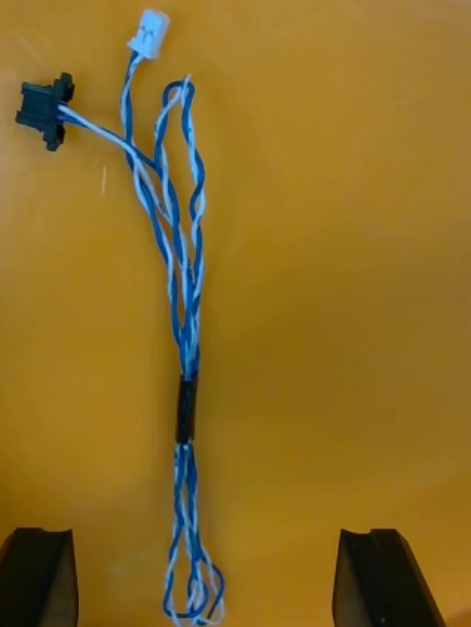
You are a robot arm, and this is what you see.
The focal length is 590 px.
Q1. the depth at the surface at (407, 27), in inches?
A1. Roughly 4.8 in

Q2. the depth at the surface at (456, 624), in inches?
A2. Roughly 7.3 in

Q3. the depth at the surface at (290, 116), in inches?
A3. Roughly 5.0 in

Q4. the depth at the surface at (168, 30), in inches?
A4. Roughly 4.6 in

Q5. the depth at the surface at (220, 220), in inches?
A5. Roughly 5.2 in

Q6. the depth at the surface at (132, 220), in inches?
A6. Roughly 5.2 in

